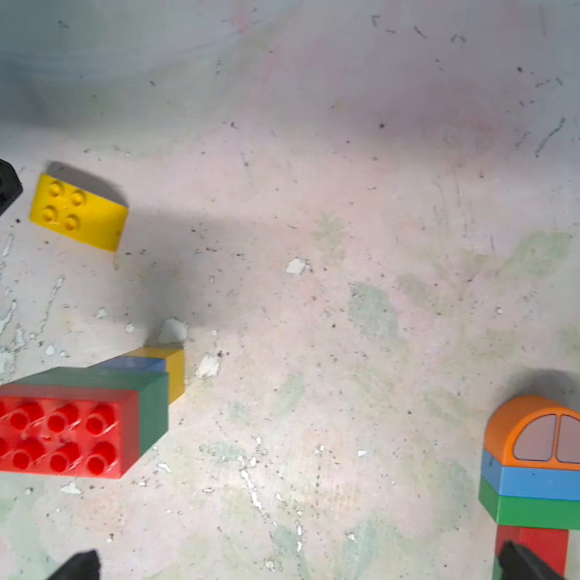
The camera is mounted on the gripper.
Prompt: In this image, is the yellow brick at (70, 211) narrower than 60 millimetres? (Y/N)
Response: Y

